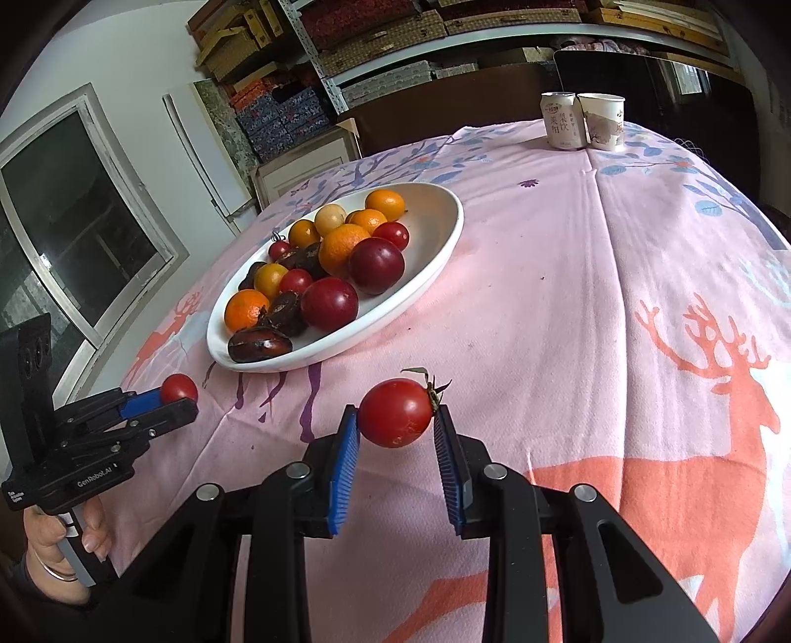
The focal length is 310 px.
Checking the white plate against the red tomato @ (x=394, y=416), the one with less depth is the red tomato.
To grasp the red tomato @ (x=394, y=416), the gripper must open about 1 inch.
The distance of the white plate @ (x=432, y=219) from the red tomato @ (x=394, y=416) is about 8 inches.
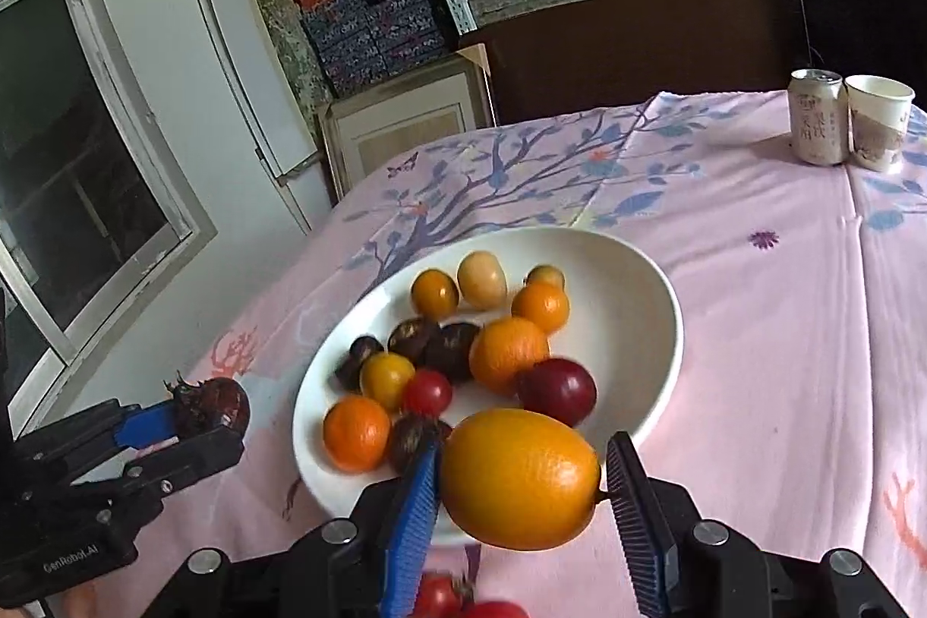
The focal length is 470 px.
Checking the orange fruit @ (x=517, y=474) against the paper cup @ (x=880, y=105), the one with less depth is the orange fruit.
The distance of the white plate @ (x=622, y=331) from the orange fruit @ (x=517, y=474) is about 8 inches.
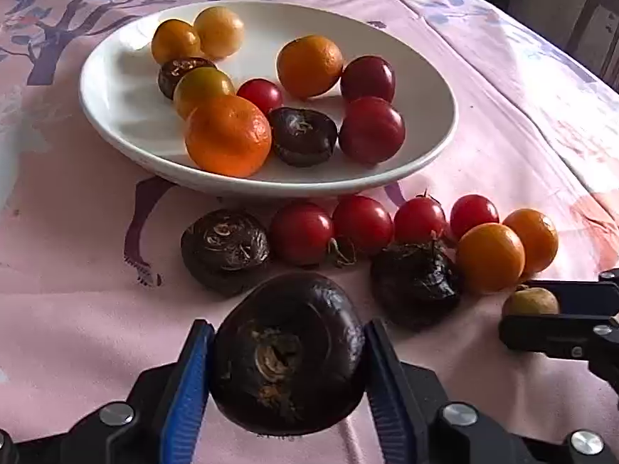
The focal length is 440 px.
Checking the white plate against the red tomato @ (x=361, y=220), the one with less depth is the red tomato.
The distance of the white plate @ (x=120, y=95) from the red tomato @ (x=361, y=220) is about 7 inches.
